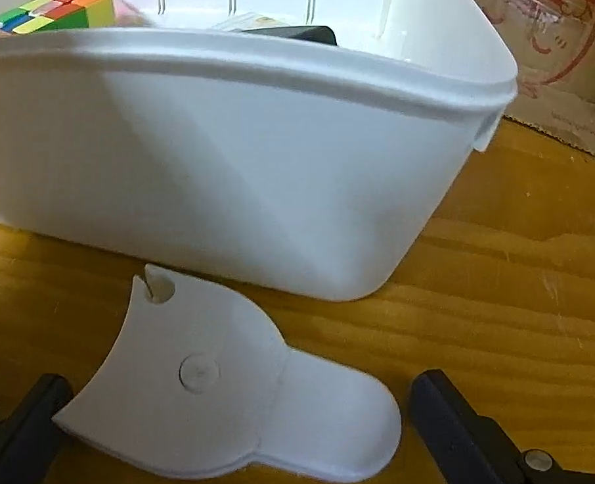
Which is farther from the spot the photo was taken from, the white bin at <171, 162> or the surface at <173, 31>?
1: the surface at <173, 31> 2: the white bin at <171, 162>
2
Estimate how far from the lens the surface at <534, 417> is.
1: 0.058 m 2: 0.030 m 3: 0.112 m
3
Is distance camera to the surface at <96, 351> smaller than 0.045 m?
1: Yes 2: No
2
